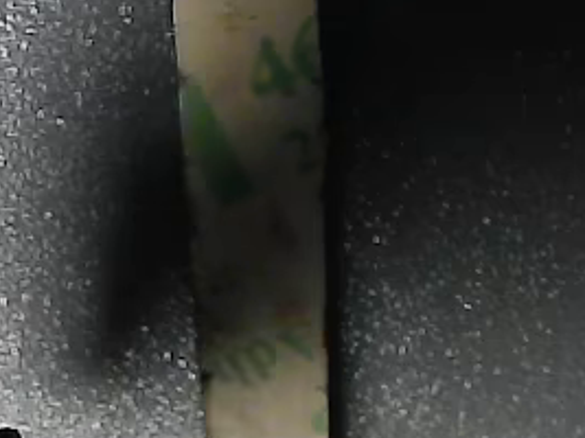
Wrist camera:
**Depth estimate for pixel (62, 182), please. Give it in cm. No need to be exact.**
approximately 13 cm

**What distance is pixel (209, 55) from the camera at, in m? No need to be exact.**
approximately 0.12 m

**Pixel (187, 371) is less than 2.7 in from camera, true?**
no

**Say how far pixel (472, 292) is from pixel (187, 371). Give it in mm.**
approximately 26 mm

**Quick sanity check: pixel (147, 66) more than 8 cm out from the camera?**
yes

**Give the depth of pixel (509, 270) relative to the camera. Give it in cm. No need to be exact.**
approximately 13 cm

